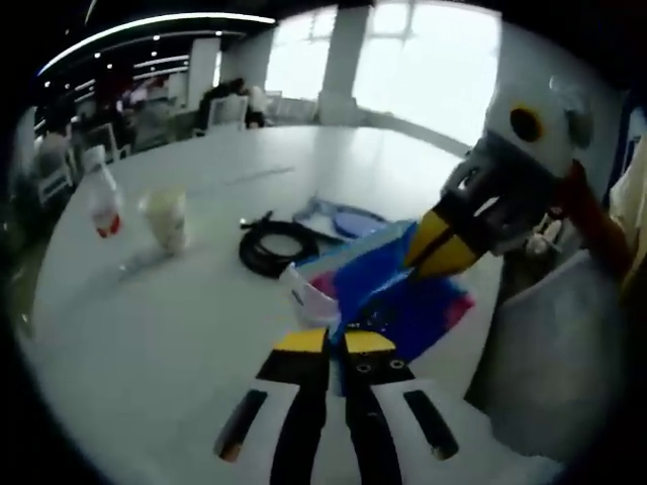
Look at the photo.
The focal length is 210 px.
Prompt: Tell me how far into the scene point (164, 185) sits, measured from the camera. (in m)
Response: 0.397 meters

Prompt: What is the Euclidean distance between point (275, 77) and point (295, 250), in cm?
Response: 432.4 centimeters

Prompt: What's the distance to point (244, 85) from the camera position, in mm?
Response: 2043 millimeters

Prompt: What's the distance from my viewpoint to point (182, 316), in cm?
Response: 18.2 centimeters

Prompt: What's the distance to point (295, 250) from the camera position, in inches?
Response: 12.0 inches

